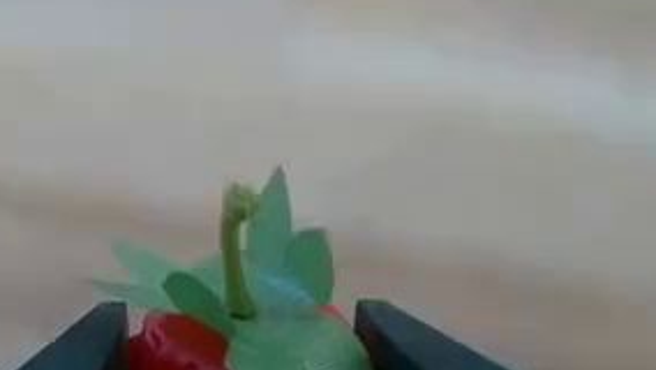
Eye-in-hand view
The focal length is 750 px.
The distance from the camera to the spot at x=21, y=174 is 6.2 in.
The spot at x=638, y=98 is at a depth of 7.0 in.
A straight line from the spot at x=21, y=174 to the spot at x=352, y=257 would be 2.9 in long.
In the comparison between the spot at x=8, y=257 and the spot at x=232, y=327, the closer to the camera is the spot at x=232, y=327.
